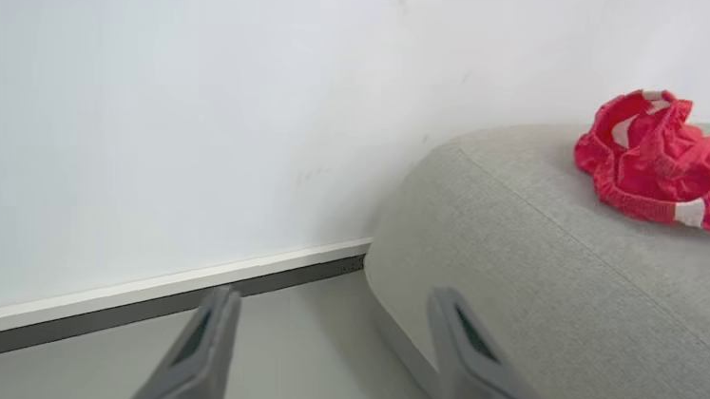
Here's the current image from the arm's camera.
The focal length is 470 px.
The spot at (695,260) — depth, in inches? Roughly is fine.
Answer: 16 in
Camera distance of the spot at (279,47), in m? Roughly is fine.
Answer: 0.51 m
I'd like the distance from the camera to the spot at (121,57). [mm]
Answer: 426 mm
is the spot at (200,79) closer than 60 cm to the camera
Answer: Yes
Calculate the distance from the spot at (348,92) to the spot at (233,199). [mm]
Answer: 196 mm
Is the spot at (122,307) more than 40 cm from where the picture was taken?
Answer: Yes
